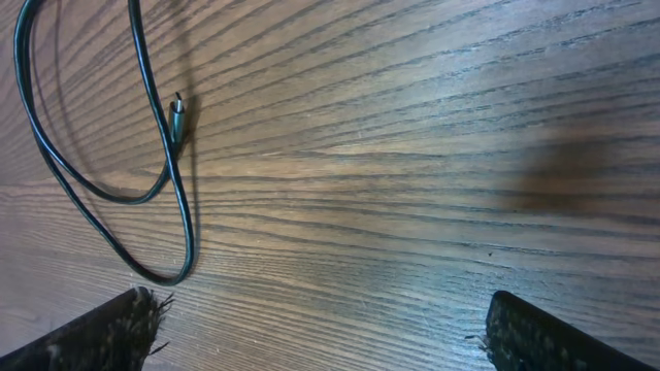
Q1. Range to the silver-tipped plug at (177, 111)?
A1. 18.9 centimeters or so.

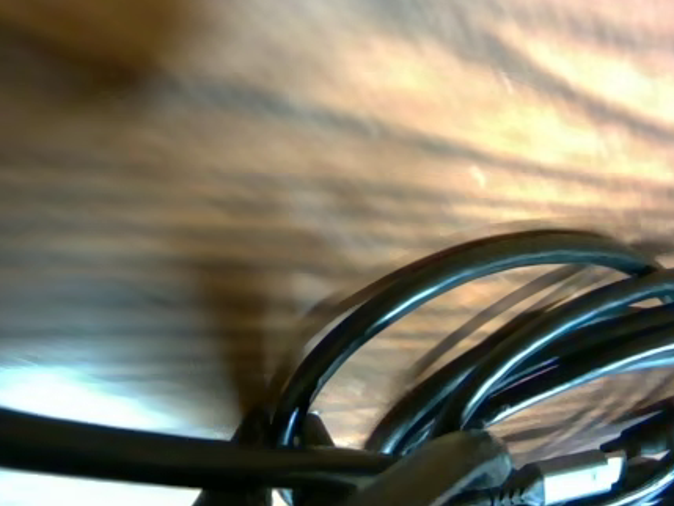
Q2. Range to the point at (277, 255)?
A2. 7.1 centimeters or so.

